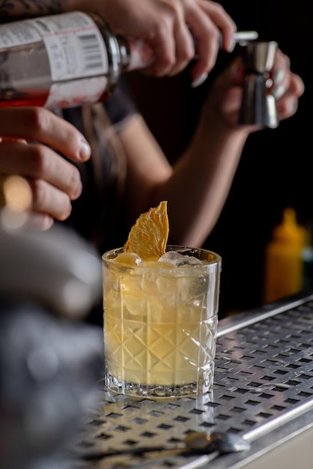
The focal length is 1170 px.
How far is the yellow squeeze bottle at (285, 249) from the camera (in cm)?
176.8
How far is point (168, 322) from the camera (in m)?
0.794
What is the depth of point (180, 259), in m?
0.807
